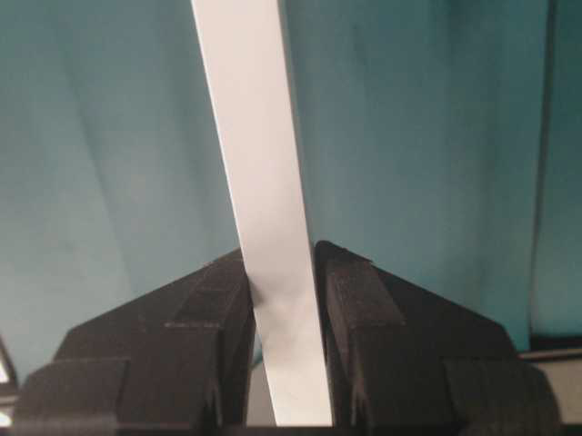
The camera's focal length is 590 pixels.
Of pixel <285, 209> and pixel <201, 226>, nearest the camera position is pixel <285, 209>.
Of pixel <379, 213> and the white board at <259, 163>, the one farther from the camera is pixel <379, 213>.
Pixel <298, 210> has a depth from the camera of 12.3 cm.
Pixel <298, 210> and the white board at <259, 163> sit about 1.3 cm from each other.
